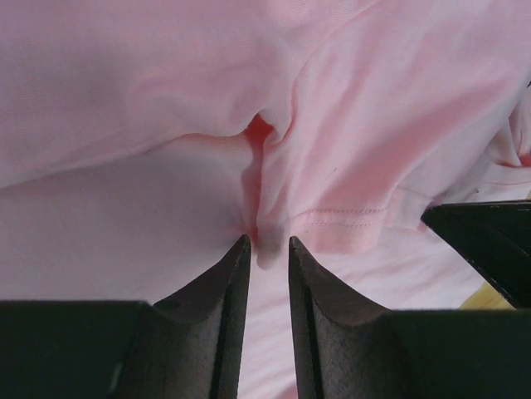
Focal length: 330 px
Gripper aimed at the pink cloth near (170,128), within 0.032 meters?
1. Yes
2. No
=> 2
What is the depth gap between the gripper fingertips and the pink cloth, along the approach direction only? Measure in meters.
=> 0.009 meters
